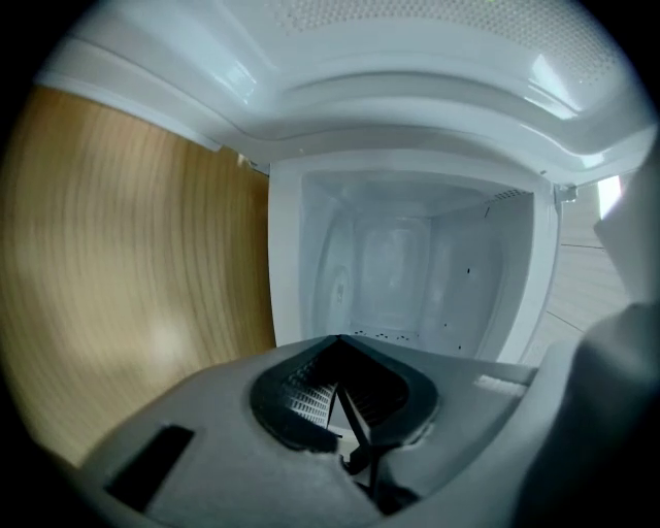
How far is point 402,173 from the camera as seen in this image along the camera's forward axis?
9.0cm

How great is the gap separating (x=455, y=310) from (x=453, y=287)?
0.041 meters

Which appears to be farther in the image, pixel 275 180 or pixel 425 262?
pixel 425 262

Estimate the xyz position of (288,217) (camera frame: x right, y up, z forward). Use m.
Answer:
(-0.033, 0.035, 0.113)

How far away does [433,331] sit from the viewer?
27.5cm

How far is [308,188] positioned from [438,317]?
0.321 meters

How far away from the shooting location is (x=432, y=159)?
0.072 metres

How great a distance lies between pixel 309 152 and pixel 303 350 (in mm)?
121

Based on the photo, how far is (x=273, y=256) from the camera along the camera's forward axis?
4.77 inches

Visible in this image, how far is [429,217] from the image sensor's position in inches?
11.41

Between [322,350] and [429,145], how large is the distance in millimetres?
129

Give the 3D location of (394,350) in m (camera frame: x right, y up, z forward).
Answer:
(0.037, -0.051, 0.080)

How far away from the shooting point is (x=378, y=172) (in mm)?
93

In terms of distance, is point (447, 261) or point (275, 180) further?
point (447, 261)

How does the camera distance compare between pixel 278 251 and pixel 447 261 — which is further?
pixel 447 261

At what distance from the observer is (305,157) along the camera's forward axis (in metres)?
0.091

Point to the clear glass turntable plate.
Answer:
(334, 289)

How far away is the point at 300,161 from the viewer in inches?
3.72
